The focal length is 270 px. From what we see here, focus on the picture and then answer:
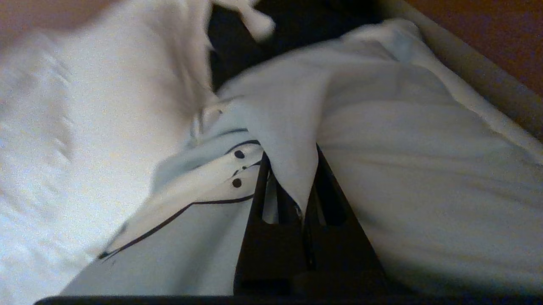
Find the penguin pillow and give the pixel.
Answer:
(381, 149)

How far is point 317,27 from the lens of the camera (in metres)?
0.662

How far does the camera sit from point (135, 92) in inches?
26.28

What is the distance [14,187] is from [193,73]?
1.853 ft

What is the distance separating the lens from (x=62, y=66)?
84.3cm

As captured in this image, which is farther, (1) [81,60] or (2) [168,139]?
(1) [81,60]

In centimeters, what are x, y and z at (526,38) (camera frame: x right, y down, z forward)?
(30.2, -13.8, 32.6)

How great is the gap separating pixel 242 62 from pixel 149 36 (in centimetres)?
30.6

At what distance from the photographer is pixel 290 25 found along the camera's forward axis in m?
0.696

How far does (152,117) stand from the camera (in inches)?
25.00

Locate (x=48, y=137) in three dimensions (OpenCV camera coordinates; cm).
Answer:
(-59.0, -4.4, 71.4)

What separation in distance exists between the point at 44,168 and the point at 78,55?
35.6 cm

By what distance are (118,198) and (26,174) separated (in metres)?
0.320

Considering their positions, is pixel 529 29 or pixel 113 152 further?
pixel 113 152

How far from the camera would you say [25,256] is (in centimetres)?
78.6

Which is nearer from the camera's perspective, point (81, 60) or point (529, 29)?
point (529, 29)

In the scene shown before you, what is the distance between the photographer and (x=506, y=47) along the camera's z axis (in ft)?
1.165

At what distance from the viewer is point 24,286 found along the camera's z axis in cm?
72.4
